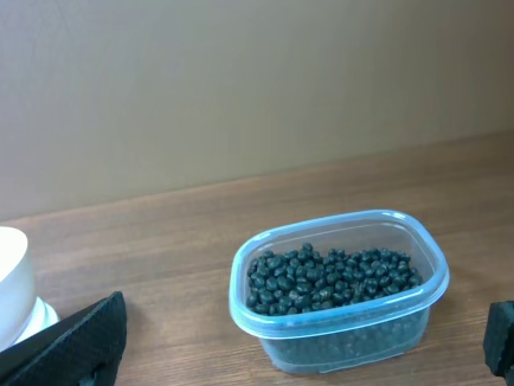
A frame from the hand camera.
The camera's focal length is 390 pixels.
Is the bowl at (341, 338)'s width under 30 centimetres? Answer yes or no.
yes

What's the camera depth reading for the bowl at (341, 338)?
about 26.0 centimetres

